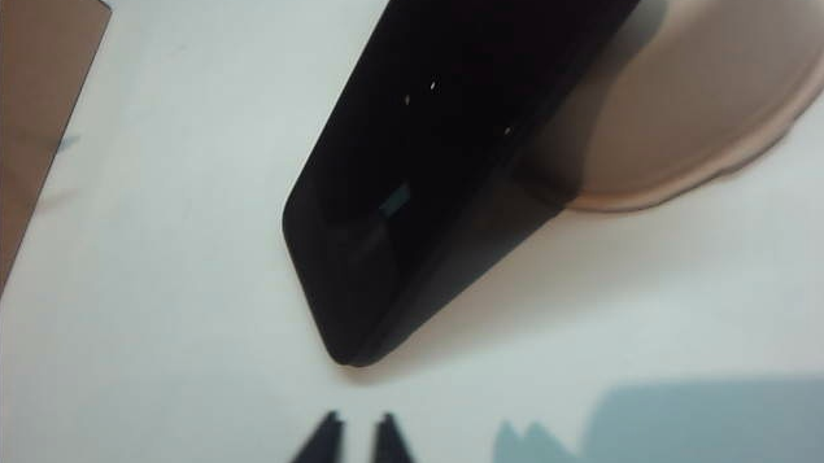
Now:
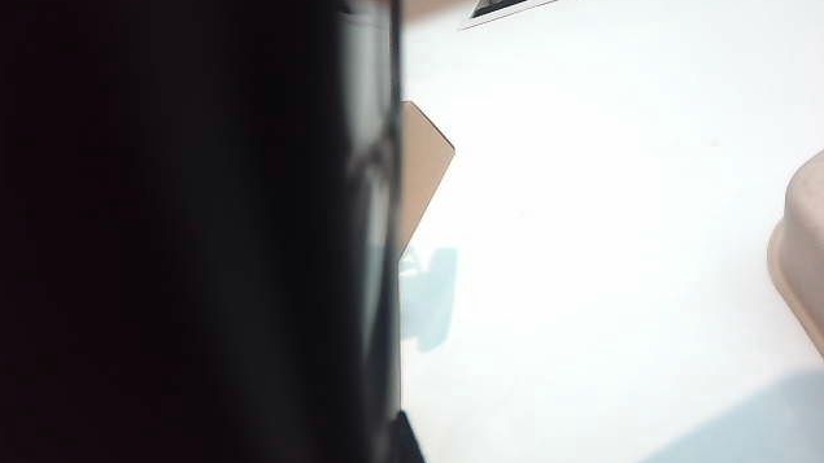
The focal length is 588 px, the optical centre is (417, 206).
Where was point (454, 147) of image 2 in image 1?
[109, 6]
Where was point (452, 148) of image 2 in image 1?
[104, 6]
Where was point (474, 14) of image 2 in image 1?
out of view
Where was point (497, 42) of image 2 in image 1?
out of view
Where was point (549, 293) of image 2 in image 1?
[213, 112]
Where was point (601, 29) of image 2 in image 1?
out of view
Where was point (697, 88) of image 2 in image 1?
out of view
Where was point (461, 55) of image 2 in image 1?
out of view
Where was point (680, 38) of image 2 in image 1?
out of view
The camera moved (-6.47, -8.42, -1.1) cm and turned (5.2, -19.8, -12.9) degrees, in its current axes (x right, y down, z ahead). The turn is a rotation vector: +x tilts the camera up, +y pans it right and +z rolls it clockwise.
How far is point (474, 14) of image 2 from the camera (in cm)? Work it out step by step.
Same point in image 1: out of view, so can't triangulate
Estimated depth: about 66.0 cm
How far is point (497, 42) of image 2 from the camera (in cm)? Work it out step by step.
Same point in image 1: out of view, so can't triangulate
Estimated depth: about 58.7 cm
